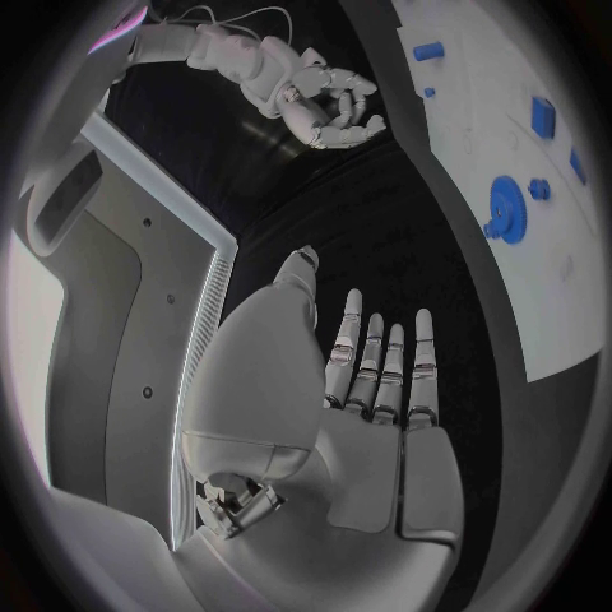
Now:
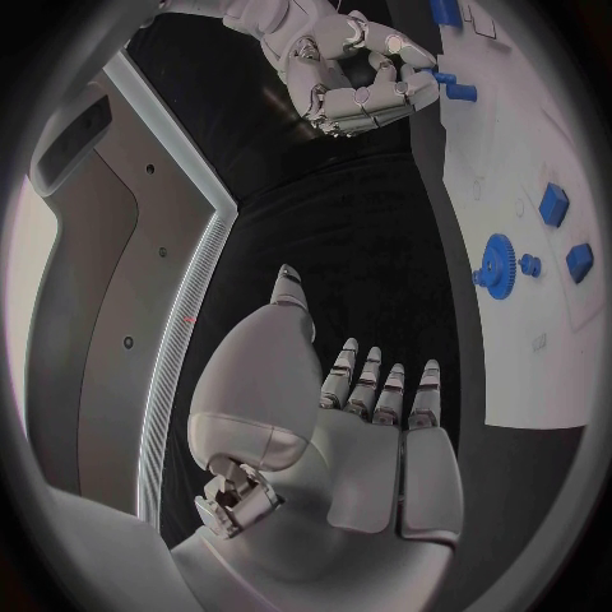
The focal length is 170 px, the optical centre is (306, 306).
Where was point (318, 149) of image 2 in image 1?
[303, 166]
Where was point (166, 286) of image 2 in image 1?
[178, 332]
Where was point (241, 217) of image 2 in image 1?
[242, 249]
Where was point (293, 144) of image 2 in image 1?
[280, 166]
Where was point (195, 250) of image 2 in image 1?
[202, 291]
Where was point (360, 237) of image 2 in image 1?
[361, 237]
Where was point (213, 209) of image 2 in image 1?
[213, 248]
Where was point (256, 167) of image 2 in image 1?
[249, 198]
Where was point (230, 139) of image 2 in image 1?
[219, 177]
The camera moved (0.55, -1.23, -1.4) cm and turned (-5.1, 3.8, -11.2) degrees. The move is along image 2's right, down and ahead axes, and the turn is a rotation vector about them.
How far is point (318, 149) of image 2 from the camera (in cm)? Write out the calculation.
In image 1: (303, 166)
Lens distortion: too large to triangulate
Estimated depth ≈ 104.0 cm
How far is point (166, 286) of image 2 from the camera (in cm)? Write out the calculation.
In image 1: (178, 332)
Lens distortion: too large to triangulate
Estimated depth ≈ 109.8 cm
